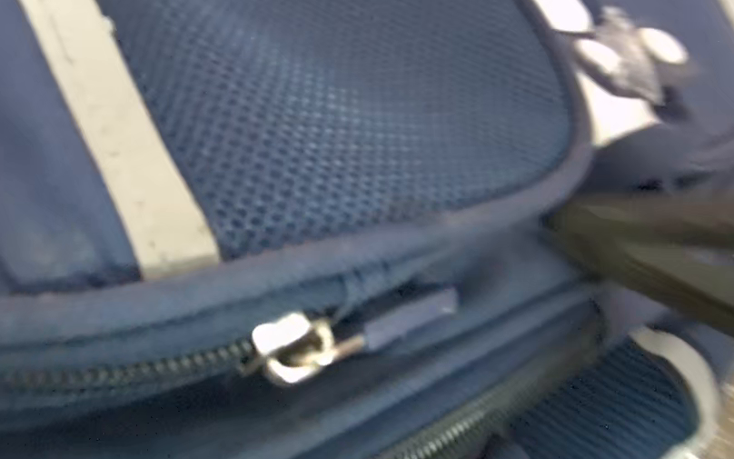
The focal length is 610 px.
which one is more distant the spot at pixel [192, 194] or the spot at pixel [682, 246] Answer: The spot at pixel [682, 246].
Measure the spot at pixel [662, 4] to the spot at pixel [450, 77], straight line. Answer: About 4.7 inches, straight-line.
what is distance between the spot at pixel [682, 246] and the spot at pixel [192, 194] Answer: They're about 4.0 inches apart.
